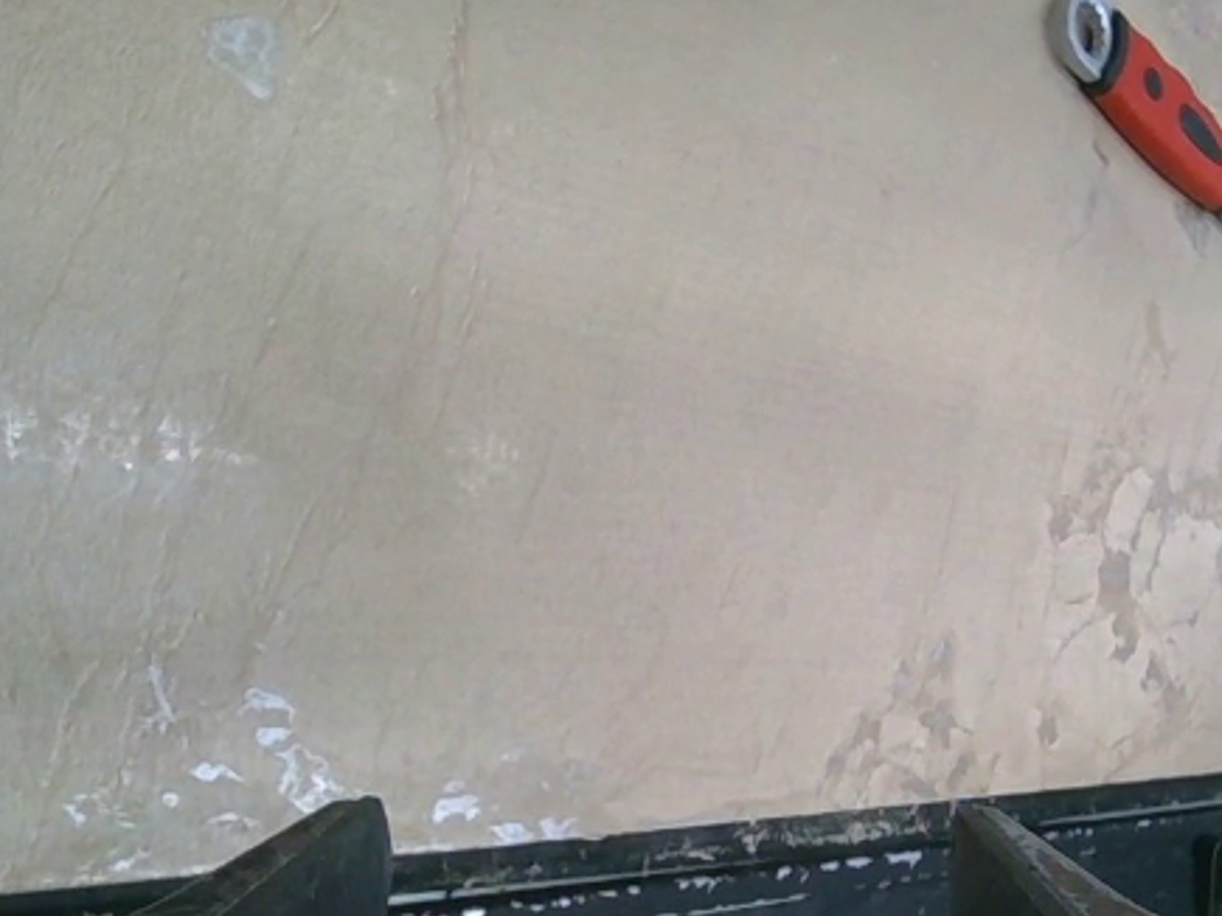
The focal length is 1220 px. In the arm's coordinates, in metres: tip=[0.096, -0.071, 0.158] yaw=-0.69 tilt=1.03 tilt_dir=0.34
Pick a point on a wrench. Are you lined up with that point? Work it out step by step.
Wrench: pixel (1136, 85)
Going straight down, the gripper lands at: (226, 726)
Gap right in the image ≈ 0.343 m
Gap up in the image ≈ 0.236 m
Image right, in the arm's axes = (cos(yaw), sin(yaw)) = (cos(-0.69), sin(-0.69)) = (0.771, -0.637)
Image up, in the arm's axes = (-sin(yaw), cos(yaw)) = (0.637, 0.771)
Move = gap right × image right + gap up × image up = 0.343 × (0.771, -0.637) + 0.236 × (0.637, 0.771) = (0.415, -0.037) m
New position = tip + move = (0.096, -0.071) + (0.415, -0.037) = (0.511, -0.108) m
Distance to move = √(0.415² + (-0.037)²) = 0.417 m
Lined up (within 0.02 m)? 0.417 ≥ 0.02, so no
